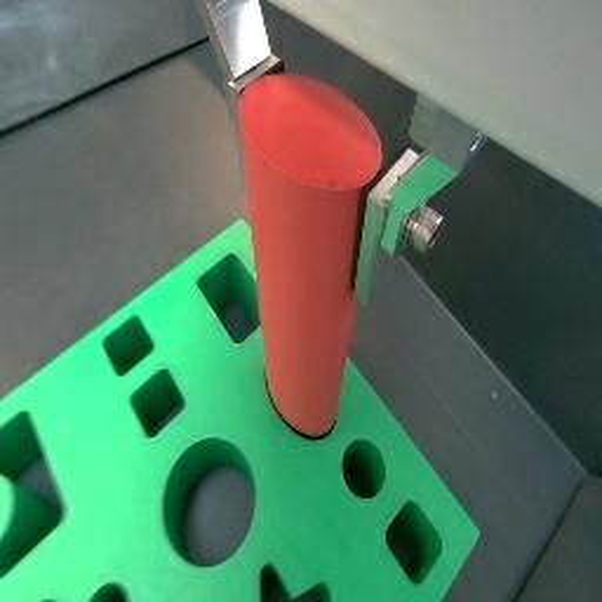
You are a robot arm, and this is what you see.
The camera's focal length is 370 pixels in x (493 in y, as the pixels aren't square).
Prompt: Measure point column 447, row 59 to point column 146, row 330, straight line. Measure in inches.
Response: I'd say 9.0 in.

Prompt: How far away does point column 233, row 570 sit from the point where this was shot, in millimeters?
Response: 194 mm from the camera.

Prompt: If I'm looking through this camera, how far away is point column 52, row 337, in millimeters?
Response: Depth: 298 mm.

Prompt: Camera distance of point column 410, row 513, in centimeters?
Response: About 22.4 cm.

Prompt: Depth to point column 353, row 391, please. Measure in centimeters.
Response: 24.0 cm from the camera.

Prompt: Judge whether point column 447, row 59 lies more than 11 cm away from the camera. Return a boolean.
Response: false

